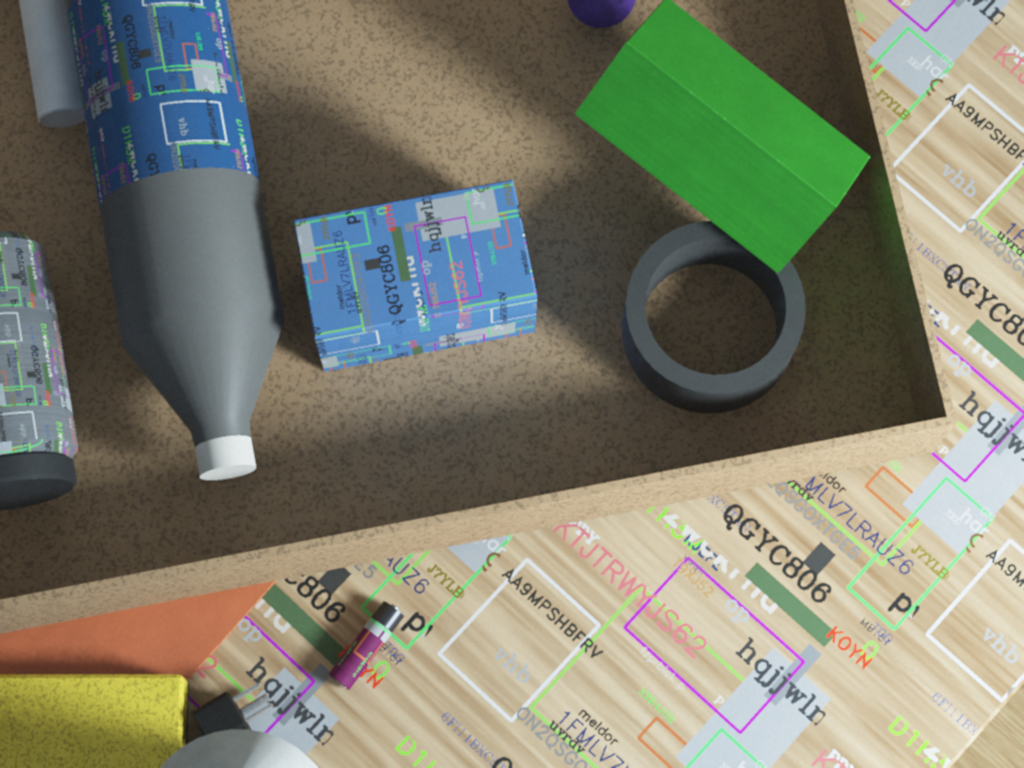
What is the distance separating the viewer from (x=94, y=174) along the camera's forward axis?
129.5cm

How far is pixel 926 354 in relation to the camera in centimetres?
126.7

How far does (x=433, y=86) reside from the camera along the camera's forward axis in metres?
1.36

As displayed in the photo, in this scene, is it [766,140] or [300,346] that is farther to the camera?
[300,346]

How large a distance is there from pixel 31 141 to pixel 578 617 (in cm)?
41.1

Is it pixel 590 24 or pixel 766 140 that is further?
pixel 590 24

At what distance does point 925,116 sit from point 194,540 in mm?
480

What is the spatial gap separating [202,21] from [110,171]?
0.10 m

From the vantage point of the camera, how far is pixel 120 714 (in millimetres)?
1258

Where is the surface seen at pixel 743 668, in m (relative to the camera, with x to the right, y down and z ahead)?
(0.126, 0.154, 1.293)

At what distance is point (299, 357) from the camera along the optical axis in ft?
4.35

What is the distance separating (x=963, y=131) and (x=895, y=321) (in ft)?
0.41

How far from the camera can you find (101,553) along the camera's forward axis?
130.0 cm

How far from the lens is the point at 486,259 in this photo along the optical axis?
1262 mm

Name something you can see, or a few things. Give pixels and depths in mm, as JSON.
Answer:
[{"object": "charger", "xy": [228, 712], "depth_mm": 1254}]

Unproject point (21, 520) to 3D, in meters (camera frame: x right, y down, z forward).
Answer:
(-0.268, 0.075, 1.304)

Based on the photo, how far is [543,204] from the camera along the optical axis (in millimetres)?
1348
